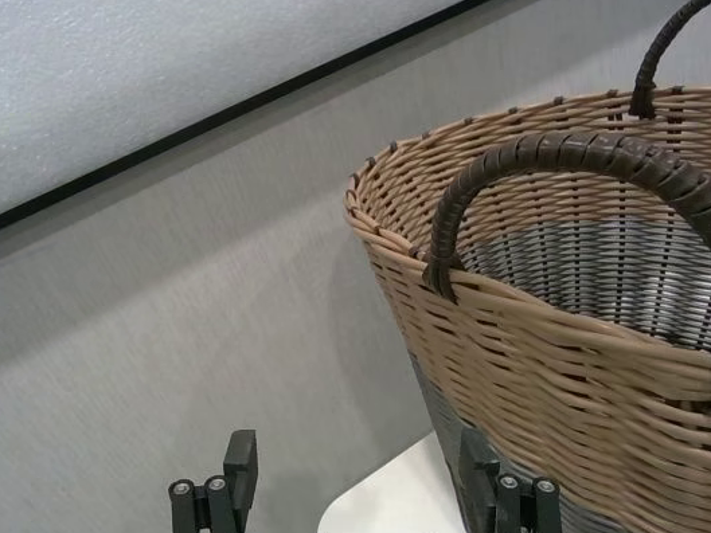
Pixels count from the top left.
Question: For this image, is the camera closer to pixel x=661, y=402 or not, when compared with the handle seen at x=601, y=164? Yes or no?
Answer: no

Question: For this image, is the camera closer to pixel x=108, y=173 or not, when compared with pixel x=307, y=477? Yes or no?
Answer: yes

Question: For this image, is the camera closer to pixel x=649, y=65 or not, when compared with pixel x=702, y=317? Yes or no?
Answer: yes

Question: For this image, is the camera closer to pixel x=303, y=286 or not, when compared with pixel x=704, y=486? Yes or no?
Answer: no

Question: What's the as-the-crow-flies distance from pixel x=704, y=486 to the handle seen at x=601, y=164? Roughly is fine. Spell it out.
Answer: fifteen centimetres

